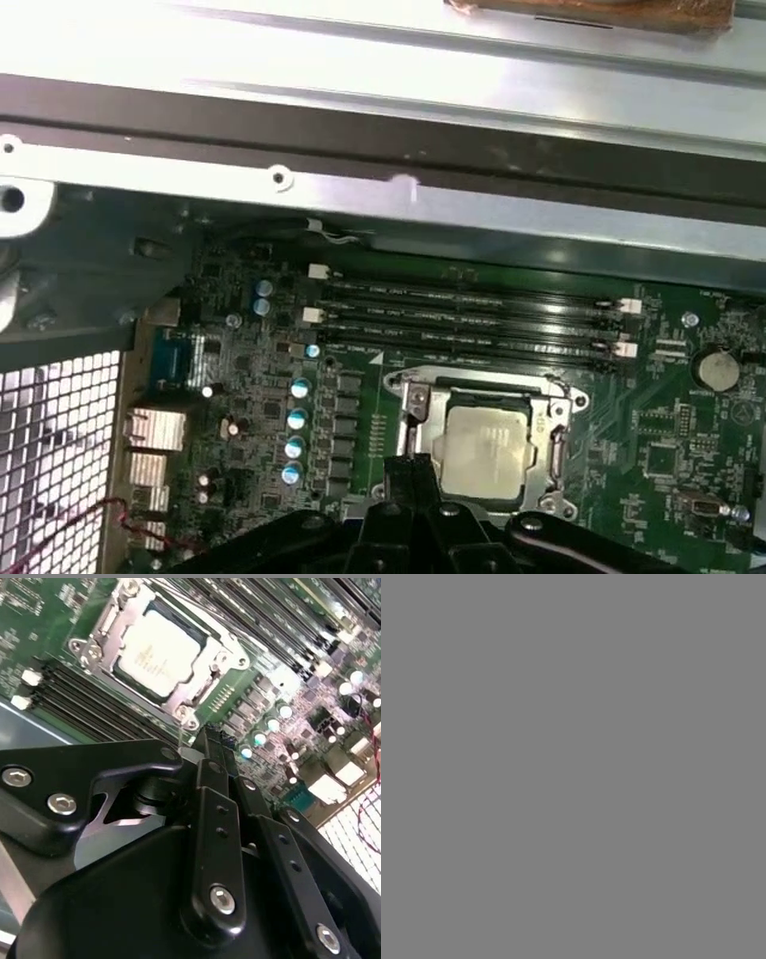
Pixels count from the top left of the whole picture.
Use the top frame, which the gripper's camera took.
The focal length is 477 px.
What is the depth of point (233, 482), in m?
0.23
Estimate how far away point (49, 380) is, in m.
0.15
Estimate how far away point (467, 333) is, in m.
0.23
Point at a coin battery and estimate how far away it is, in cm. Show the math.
Pixel: (716, 368)
Edge pixels: (696, 371), (740, 371)
Size in pixels = 740 - 696 = 44 px
Real size: about 2.2 cm
Distance from the camera = focal length * real size / size in pixels = 477 * 2.2 / 44 = 23.9 cm
